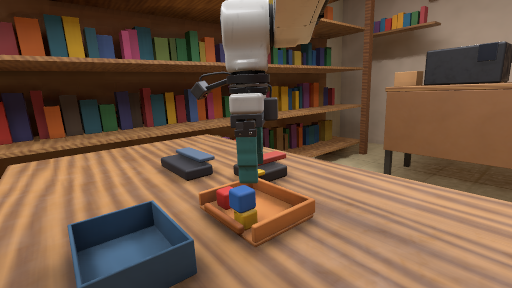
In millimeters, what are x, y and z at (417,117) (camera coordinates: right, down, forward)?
(1595, -262, 2513)

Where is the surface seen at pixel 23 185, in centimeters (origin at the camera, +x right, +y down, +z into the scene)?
(-70.5, 12.6, 77.2)

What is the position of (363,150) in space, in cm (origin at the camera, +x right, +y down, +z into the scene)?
(162.4, 9.8, 384.3)

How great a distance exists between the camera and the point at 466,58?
2.17m

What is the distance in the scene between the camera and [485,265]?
35.5cm

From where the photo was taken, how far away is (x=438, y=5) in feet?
11.59

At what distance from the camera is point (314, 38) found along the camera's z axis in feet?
12.92

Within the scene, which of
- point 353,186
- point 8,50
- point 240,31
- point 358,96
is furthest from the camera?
point 358,96

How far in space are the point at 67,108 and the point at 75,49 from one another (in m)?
0.44

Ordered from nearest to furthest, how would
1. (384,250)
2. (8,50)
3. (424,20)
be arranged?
1. (384,250)
2. (8,50)
3. (424,20)

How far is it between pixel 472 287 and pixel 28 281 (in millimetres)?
598

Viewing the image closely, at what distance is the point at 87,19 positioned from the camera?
2.14 meters

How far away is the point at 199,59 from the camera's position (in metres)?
2.47

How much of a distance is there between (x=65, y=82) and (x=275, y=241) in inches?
95.31

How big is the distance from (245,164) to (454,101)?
2626 mm

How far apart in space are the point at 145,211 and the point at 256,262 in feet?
0.77

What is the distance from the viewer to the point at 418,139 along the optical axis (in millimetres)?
2538

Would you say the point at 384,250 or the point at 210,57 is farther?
the point at 210,57

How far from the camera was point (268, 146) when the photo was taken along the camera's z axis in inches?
130.34

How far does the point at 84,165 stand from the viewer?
967 mm

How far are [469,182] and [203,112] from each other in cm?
284.5

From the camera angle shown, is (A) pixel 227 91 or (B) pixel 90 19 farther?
(A) pixel 227 91

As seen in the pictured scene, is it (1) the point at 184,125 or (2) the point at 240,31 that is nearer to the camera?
(2) the point at 240,31
